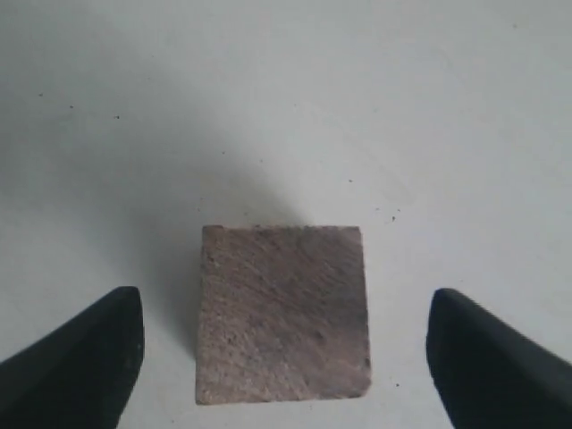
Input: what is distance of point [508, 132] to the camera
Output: That's 8.1 in.
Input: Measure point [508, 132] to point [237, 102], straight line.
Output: It's about 5.0 in.
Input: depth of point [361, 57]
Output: 8.1 in, roughly.
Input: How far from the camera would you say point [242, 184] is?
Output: Close to 7.2 in.
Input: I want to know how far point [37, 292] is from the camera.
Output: Approximately 6.3 in.
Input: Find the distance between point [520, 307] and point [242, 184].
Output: Straight line: 5.0 in.
